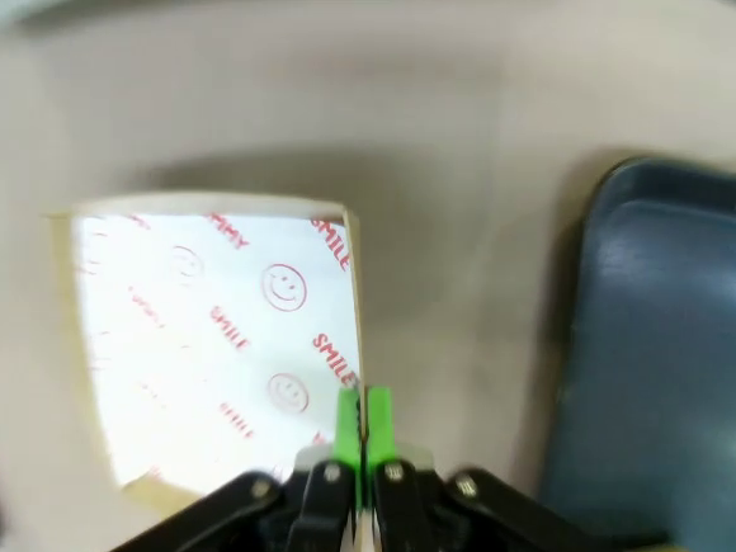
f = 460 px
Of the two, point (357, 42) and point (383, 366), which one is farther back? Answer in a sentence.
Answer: Of point (357, 42) and point (383, 366), the more distant from the viewpoint is point (383, 366).
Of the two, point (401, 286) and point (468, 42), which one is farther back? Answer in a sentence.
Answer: Of point (401, 286) and point (468, 42), the more distant from the viewpoint is point (401, 286).
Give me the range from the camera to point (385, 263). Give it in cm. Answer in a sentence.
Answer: In camera coordinates, point (385, 263) has a depth of 22.3 cm.
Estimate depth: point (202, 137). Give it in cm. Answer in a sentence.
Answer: The camera's distance to point (202, 137) comes out to 21.7 cm.
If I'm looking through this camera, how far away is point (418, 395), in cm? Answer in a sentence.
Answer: The camera's distance to point (418, 395) comes out to 24.0 cm.
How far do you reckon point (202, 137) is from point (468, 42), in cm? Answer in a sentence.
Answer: Between point (202, 137) and point (468, 42), the distance is 13.8 cm.
